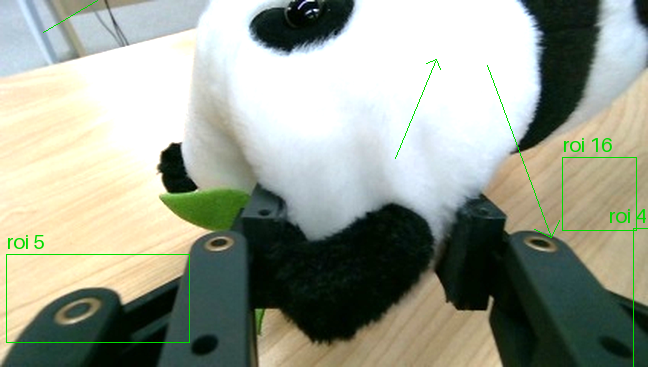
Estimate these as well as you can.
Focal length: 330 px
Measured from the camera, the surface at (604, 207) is 22 cm away.
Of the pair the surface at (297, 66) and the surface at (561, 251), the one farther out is the surface at (297, 66).
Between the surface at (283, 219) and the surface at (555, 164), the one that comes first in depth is the surface at (283, 219).
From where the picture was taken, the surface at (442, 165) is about 9 cm away.
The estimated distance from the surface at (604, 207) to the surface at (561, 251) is 21 cm.
